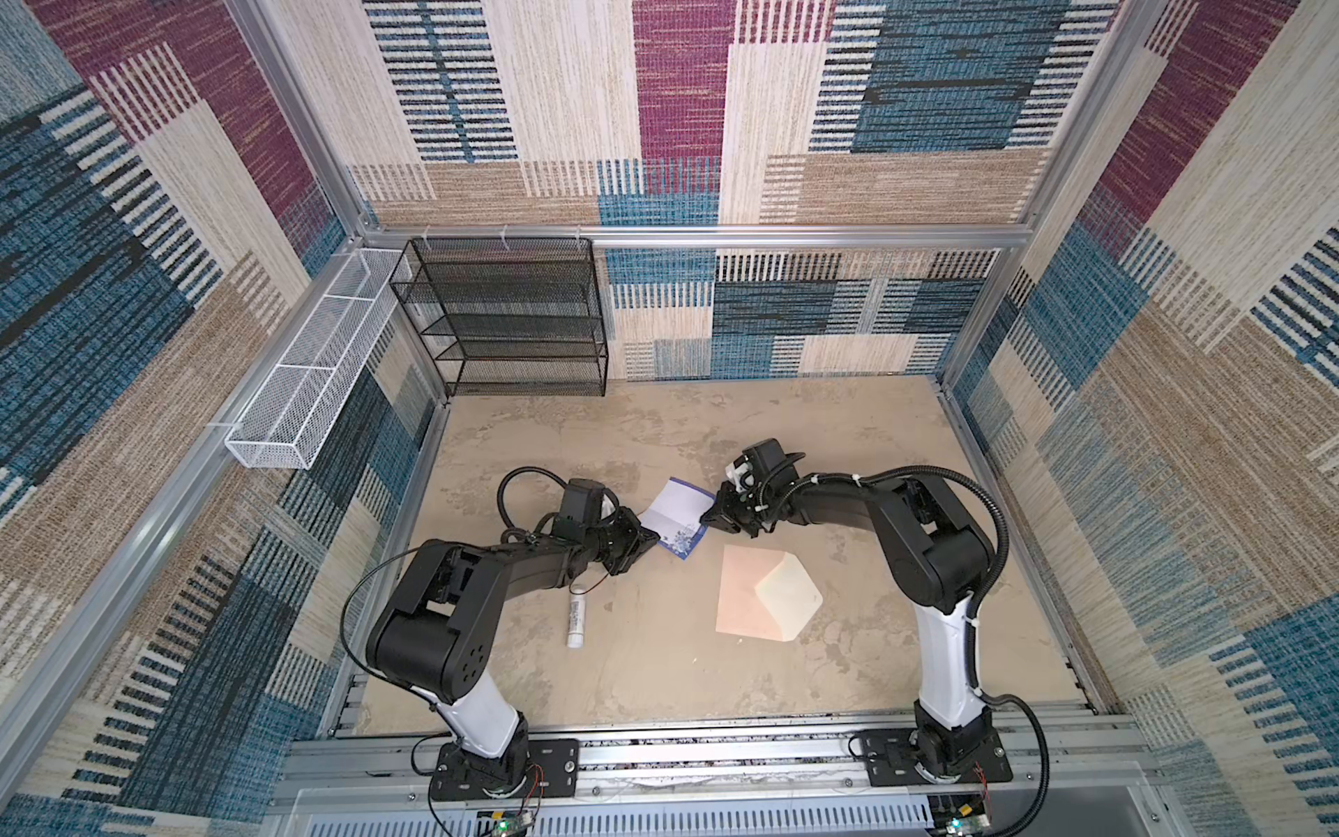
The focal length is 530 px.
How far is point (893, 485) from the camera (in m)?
0.611
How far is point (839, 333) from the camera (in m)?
1.174
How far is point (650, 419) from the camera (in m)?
1.159
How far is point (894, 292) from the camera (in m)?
1.093
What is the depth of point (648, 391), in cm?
121.9
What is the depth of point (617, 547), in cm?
83.8
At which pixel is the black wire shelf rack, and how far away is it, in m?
(501, 314), 1.116 m
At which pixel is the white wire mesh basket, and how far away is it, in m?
(345, 323), 0.849 m
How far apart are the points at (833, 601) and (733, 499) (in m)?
0.244
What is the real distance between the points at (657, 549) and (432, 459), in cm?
53.4
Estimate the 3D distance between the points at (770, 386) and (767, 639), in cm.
58.2
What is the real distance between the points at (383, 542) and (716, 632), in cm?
66.3
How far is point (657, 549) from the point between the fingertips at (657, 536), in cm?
2.4
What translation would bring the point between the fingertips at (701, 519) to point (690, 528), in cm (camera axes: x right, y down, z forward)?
-2.1, 1.5, -0.6
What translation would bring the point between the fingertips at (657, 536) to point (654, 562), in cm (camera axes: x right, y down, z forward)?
-0.7, 4.8, 0.8
